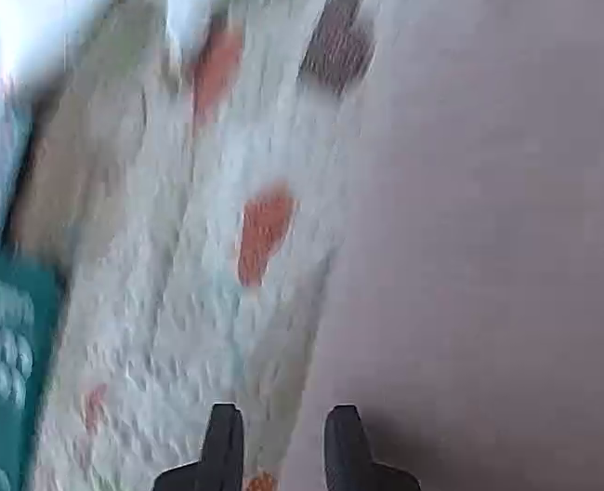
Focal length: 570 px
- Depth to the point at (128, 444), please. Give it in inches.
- Close to 15.8 inches.
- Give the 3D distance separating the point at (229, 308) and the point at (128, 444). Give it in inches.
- Somewhere around 6.0 inches.
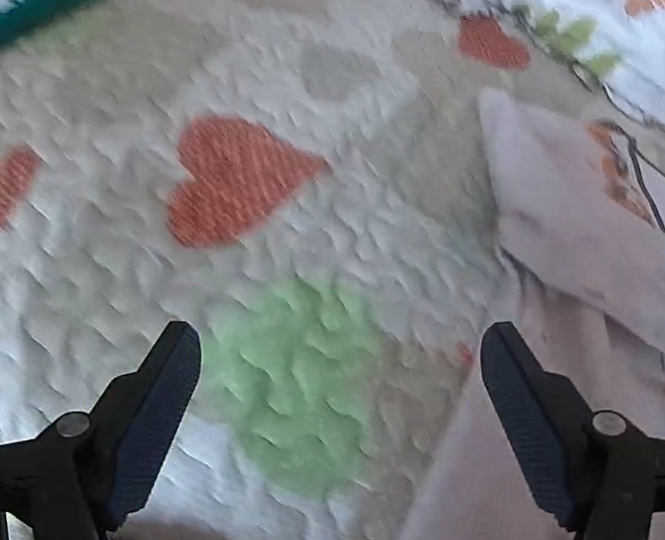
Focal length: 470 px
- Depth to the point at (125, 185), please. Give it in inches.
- Close to 8.5 inches.
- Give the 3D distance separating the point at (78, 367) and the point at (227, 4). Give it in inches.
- Somewhere around 10.9 inches.
